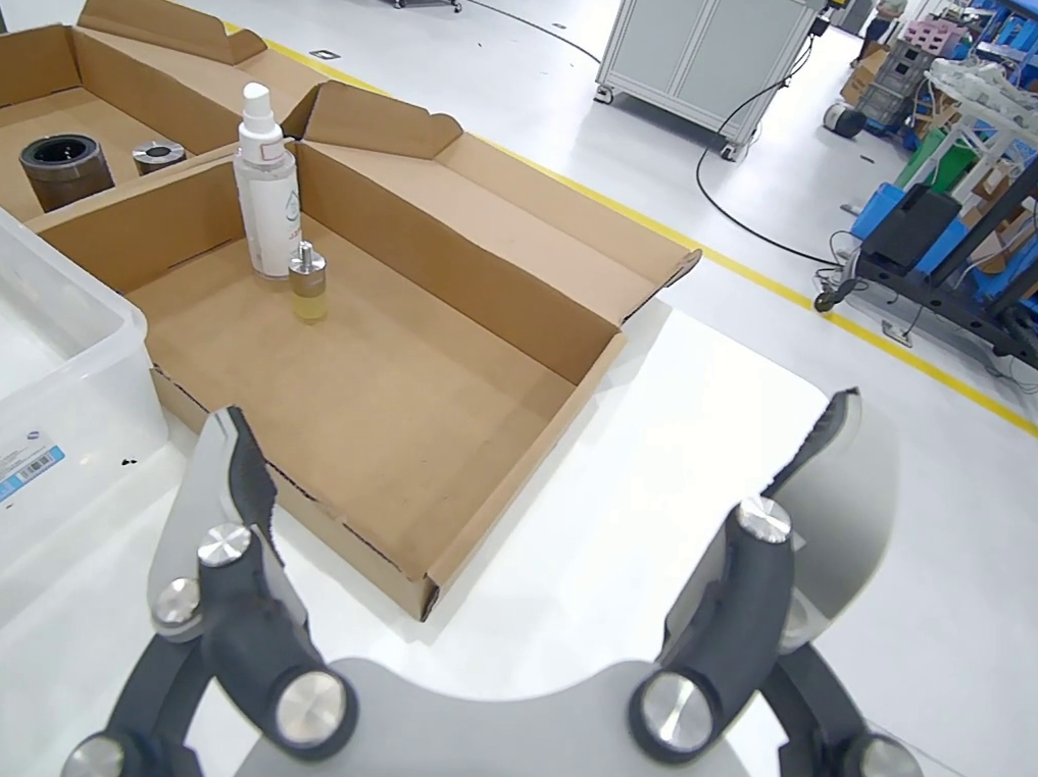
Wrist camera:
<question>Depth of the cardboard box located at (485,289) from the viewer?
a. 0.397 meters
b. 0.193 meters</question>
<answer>a</answer>
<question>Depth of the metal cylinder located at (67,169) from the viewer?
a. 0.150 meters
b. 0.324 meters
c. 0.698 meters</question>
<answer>b</answer>
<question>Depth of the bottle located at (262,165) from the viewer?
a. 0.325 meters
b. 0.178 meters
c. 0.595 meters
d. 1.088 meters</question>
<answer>a</answer>
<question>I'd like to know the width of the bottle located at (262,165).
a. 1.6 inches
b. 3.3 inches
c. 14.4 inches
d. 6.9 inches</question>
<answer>a</answer>
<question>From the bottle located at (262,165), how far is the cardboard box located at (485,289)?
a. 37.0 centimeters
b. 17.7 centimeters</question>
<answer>b</answer>
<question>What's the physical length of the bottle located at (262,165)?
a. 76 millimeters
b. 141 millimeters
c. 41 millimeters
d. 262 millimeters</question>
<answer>b</answer>
